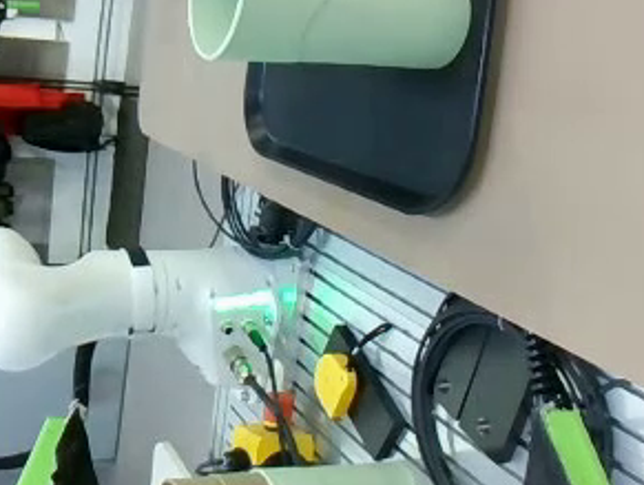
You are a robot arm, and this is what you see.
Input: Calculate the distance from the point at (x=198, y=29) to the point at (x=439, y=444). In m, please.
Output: 0.462
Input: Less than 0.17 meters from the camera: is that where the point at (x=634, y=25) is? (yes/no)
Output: no
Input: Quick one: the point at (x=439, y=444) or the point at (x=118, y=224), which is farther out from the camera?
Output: point at (x=118, y=224)
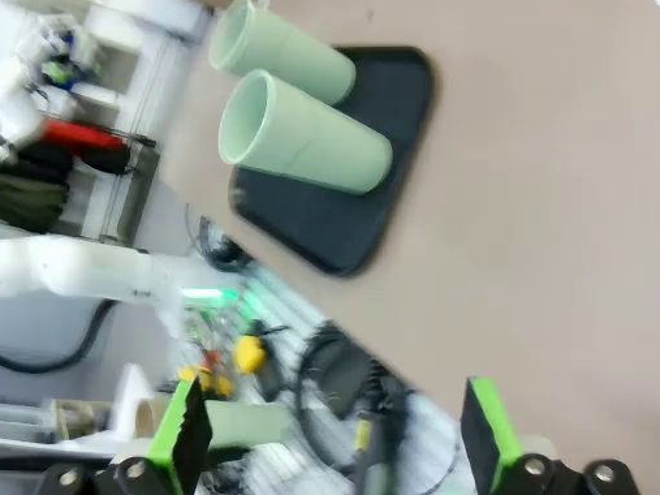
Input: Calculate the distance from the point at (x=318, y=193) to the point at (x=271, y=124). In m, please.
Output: 0.196
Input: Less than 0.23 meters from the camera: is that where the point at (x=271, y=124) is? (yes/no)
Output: no
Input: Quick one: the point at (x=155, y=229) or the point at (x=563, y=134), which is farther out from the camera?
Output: point at (x=155, y=229)
